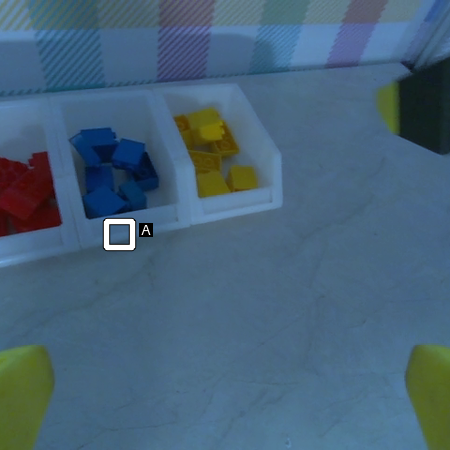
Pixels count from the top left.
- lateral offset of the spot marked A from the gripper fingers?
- Left: 11.3cm
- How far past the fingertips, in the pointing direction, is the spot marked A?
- ~27.8cm
